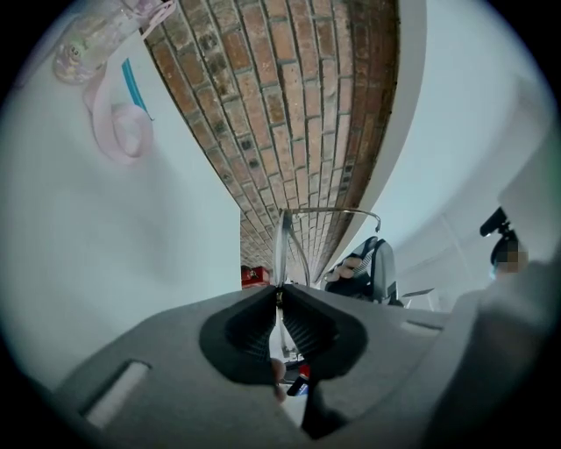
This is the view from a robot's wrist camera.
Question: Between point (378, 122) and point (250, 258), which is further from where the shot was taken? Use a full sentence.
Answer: In this photo, of point (250, 258) and point (378, 122), the more distant one is point (250, 258).

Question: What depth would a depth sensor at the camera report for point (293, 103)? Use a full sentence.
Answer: From the lens, point (293, 103) is about 316 millimeters away.

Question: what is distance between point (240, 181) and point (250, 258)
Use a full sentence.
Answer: The vector from point (240, 181) to point (250, 258) has a length of 918 millimeters.

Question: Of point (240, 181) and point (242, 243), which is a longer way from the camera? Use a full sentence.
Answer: Looking at point (240, 181) and point (242, 243), the one further back is point (242, 243).

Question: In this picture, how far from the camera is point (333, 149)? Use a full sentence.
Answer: Seen from the camera, point (333, 149) lies at a depth of 474 millimeters.

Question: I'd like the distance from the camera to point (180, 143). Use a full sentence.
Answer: The camera is separated from point (180, 143) by 267 millimeters.

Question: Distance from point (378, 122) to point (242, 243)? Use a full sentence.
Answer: The direct distance between point (242, 243) and point (378, 122) works out to 1064 millimeters.

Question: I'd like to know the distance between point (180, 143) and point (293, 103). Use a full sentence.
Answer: The estimated distance from point (293, 103) to point (180, 143) is 339 millimeters.

